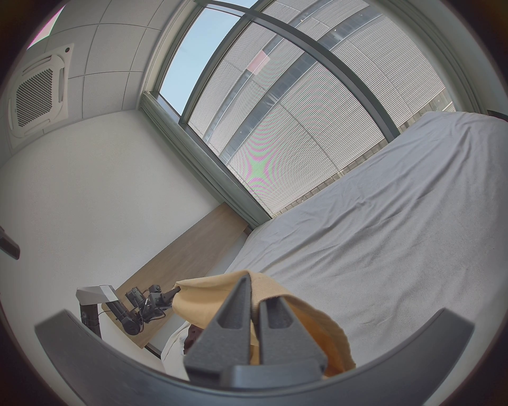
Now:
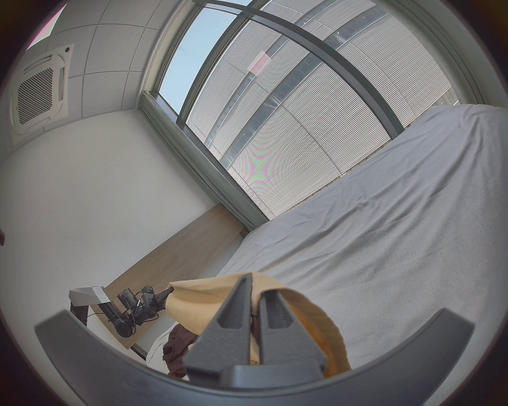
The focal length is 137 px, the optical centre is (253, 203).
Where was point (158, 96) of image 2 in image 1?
[159, 96]
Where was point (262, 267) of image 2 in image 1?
[272, 261]
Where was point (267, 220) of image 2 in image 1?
[269, 218]
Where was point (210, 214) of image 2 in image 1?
[215, 213]
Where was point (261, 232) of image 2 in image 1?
[266, 229]
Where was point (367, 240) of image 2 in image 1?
[365, 234]
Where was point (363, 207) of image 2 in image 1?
[361, 207]
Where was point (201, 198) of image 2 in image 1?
[206, 198]
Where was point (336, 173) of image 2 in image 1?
[334, 170]
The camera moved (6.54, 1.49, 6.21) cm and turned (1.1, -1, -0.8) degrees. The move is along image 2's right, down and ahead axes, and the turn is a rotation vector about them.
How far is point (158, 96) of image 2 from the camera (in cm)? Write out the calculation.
Match in image 1: (159, 96)
Lens distortion: too large to triangulate
Estimated depth ≈ 149.5 cm
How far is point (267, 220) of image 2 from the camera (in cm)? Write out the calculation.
Match in image 1: (269, 218)
Lens distortion: small
Corrected for the turn = (269, 218) rotated by (-1.1, 1, 0.8) degrees = (271, 221)
Shift in x = 271 - 267 = 4 px, too small to triangulate
Estimated depth ≈ 141.1 cm
